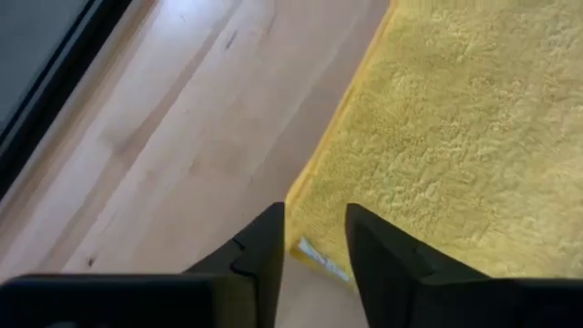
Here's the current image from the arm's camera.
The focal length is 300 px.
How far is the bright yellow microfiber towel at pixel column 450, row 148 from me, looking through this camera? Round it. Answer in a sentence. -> I'd say 0.17 meters.
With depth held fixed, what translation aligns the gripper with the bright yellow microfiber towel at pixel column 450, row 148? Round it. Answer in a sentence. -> Move 0.08 meters right and 0.01 meters up.
